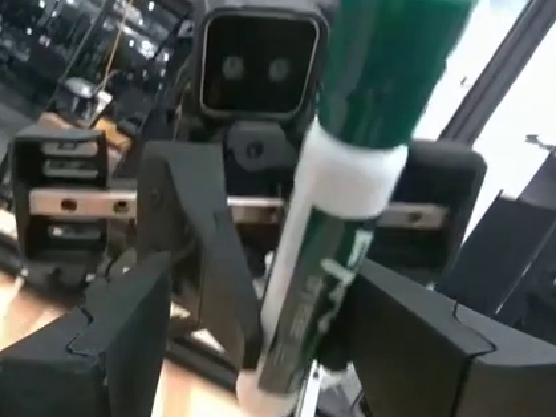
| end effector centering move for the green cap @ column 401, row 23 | 1.4 cm right; 5.8 cm up |
